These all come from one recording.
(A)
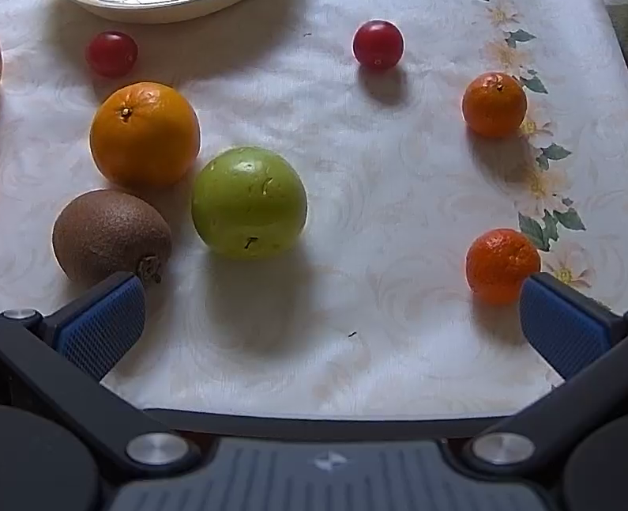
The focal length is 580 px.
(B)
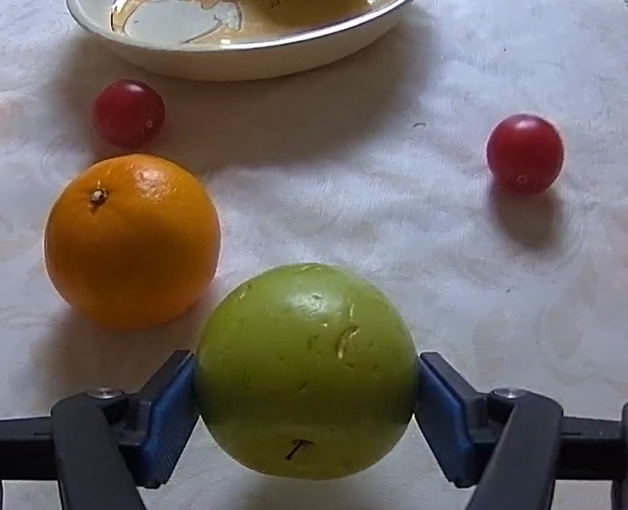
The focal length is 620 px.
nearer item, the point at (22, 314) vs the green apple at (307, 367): The green apple at (307, 367)
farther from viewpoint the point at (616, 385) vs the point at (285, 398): The point at (616, 385)
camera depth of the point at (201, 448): 6.9 inches
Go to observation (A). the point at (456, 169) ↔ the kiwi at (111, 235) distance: 7.1 inches
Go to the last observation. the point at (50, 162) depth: 10.0 inches
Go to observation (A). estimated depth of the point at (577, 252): 11.0 inches
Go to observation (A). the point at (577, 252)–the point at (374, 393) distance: 4.9 inches
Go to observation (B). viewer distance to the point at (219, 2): 12.5 inches
